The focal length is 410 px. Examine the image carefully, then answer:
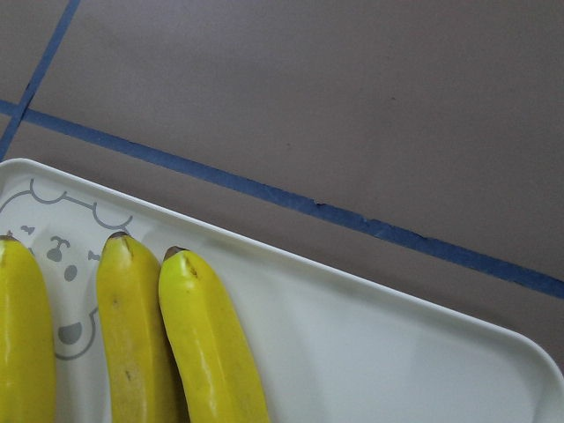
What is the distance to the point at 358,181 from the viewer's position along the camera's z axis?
0.247 m

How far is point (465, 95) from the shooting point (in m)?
0.245

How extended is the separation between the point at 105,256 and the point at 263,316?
0.095 meters

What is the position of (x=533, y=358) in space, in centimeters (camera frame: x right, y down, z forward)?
(12.5, 7.2, 20.3)

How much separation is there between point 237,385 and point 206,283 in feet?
0.174

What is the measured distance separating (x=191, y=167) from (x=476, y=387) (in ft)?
0.681

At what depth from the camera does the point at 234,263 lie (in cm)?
24.9

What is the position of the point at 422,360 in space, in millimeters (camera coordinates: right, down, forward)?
(74, 78, 217)

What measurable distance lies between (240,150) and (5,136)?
183 mm

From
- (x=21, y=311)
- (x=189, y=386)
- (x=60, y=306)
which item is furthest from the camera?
(x=60, y=306)

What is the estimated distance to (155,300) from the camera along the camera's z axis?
0.220m

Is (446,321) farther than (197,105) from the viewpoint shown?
No

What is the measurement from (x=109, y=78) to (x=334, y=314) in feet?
0.748

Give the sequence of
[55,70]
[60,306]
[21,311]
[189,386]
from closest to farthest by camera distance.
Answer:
[189,386]
[21,311]
[60,306]
[55,70]

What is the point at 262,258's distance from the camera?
245 mm

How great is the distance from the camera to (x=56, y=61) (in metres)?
0.310

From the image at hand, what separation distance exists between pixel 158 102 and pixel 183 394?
189mm

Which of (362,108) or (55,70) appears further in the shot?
(55,70)

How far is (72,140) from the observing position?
29.1 centimetres

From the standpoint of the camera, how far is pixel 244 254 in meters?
0.248

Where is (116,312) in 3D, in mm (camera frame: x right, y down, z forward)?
(-87, 52, 215)

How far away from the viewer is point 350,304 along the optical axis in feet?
0.756

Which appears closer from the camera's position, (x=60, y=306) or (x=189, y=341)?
(x=189, y=341)
